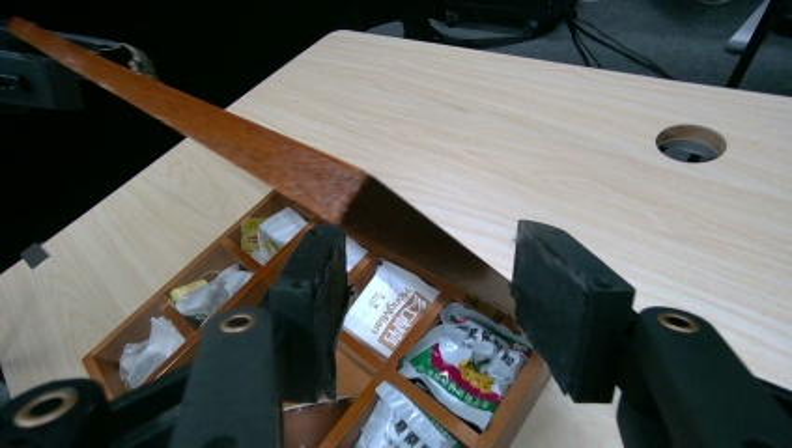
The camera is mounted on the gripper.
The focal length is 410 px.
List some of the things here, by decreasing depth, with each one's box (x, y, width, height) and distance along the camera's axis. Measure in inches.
yellow tea bag packet: [241, 218, 22, 36]; 13.4 in
white paper packet: [258, 207, 48, 49]; 12.8 in
white paper packet: [346, 237, 22, 36]; 11.7 in
white paper packet: [120, 317, 65, 71]; 11.7 in
white tea bag: [174, 265, 78, 56]; 11.5 in
wooden tea box: [82, 190, 467, 256]; 10.8 in
white paper packet: [344, 259, 95, 98]; 10.3 in
green and white packet: [400, 302, 130, 127]; 8.8 in

